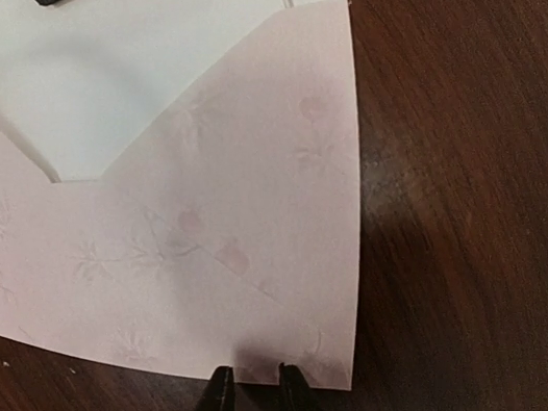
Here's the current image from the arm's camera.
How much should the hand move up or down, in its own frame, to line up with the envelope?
The envelope is 6.0 cm up.
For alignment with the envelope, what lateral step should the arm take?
Roughly 3.1 cm left.
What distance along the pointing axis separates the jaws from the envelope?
3.2 cm more.
